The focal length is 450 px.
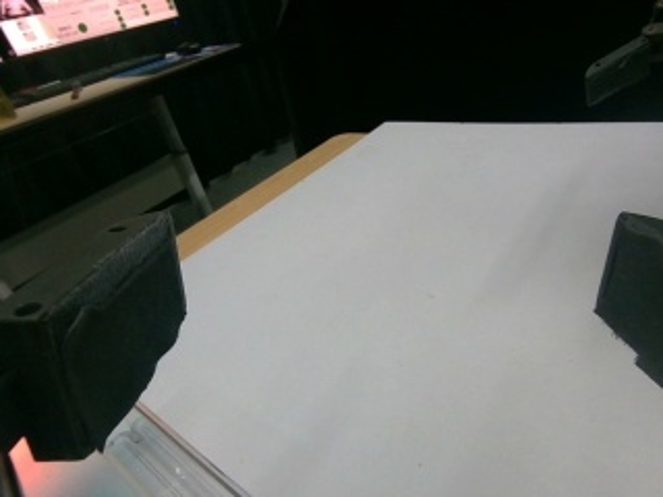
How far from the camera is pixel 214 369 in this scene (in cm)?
31.1

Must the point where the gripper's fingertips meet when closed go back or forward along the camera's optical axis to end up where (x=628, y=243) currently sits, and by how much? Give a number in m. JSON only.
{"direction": "back", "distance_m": 0.032}

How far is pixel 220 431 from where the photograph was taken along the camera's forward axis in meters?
0.265

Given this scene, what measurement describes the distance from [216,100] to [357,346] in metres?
2.239

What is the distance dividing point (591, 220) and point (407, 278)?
6.30 inches

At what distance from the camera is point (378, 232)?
0.414 metres

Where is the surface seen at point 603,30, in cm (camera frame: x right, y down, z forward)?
(48.5, -38.9, 76.4)

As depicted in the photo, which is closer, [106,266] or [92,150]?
[106,266]

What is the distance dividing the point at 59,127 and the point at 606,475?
113.7cm

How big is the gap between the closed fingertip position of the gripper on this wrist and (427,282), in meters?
0.230

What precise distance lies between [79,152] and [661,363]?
1.921 m

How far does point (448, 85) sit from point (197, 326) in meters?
0.925

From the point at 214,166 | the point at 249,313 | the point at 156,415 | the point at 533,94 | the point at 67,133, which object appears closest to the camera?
the point at 156,415

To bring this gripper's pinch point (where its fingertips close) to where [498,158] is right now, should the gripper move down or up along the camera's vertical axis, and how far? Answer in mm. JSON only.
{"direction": "up", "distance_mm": 107}

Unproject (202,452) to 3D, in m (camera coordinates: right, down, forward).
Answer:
(-0.073, 0.115, 0.257)

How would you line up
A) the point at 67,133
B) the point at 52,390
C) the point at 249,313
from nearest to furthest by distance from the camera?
the point at 52,390 → the point at 249,313 → the point at 67,133

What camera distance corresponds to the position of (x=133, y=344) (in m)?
0.077

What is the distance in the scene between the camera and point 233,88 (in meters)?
2.347

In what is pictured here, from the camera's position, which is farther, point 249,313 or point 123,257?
point 249,313

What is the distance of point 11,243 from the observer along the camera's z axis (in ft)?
4.664

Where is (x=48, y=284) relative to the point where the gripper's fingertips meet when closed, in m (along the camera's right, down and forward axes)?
(-0.058, -0.001, -0.044)

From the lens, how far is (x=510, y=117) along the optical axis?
979 mm

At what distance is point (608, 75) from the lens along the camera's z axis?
263 mm

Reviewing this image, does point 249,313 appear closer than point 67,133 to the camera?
Yes

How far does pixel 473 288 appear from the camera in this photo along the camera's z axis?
0.316m

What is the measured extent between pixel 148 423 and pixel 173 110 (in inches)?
82.84

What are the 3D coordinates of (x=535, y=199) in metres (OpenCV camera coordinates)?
(0.187, -0.044, 0.399)
